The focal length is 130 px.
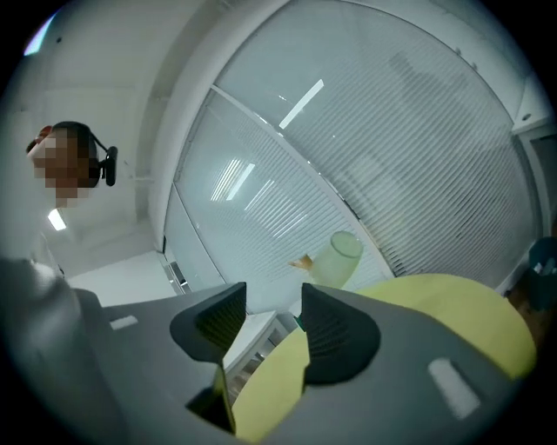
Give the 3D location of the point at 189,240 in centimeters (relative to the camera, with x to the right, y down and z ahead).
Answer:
(-95.4, 21.7, 122.2)

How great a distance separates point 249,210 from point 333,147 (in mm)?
551

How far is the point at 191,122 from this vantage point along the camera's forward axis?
0.846m

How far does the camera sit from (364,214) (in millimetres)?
478

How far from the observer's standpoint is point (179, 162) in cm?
106.5

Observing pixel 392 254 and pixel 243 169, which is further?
pixel 243 169

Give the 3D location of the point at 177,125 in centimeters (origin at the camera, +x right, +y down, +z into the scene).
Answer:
(-106.6, -99.4, 99.1)

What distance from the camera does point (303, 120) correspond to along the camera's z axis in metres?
0.502

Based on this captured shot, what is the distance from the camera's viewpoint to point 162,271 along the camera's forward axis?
189.7 centimetres

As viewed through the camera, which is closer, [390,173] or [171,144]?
[390,173]

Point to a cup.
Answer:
(335, 257)

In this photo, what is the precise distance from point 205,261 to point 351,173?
131.5cm

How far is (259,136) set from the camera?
0.628 metres

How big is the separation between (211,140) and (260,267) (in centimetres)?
96.1

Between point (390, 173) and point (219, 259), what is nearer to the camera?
point (390, 173)

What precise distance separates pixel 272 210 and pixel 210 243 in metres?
0.695

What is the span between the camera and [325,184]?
0.506 m

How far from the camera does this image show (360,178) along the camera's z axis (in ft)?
1.497
